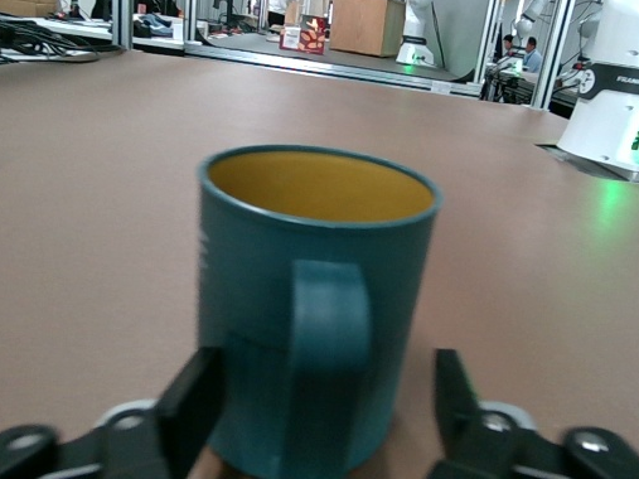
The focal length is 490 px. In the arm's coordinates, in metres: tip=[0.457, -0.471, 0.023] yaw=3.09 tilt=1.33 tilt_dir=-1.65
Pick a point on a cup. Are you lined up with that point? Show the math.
Cup: pixel (316, 253)
Where the gripper would land, going straight down: (319, 439)
Gap right in the image ~ -0.008 m
Gap up in the image ~ -0.025 m, ignoring height (the point only appears above the landing spot because of the viewpoint)
Image right, in the arm's axes = (cos(yaw), sin(yaw)) = (cos(3.09), sin(3.09)) = (-0.999, 0.052)
Image up, in the arm's axes = (-sin(yaw), cos(yaw)) = (-0.052, -0.999)
Move = gap right * image right + gap up * image up = -0.008 * (-0.999, 0.052) + (-0.025) * (-0.052, -0.999) = (0.009, 0.025) m
Target = tip + move = (0.457, -0.471) + (0.009, 0.025) = (0.466, -0.446) m
Length of the move = sqrt(0.009**2 + 0.025**2) = 0.027 m
Lined up (within 0.02 m)? 0.027 >= 0.02, so no
